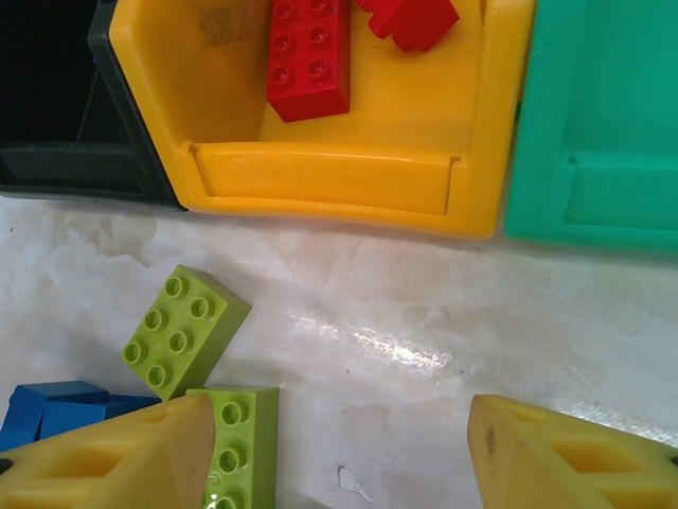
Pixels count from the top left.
> Where do I need to move, side to side and up and down, to be pointing at the orange-yellow bin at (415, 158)? Roughly is fine. Answer in a sentence.
Adjust 0.02 meters right and 0.04 meters up.
> I'm aiming for the green container at (594, 182): left or right from here? Answer in a sentence.
I'm going with right.
> how far forward along the gripper's axis is the green container at (594, 182) relative to the finger tips
Roughly is fine. Tell me briefly.
Estimated 0.04 meters.
> For alignment with the green container at (594, 182), how much vertical motion in the tool frame does the gripper need? Roughly is fine. Answer in a sentence.
The green container at (594, 182) is 0.04 meters up.
> Along the gripper's forward direction, how far do the fingertips have left to the orange-yellow bin? Roughly is fine. Tell me briefly.
Roughly 0.06 meters ahead of the tips.
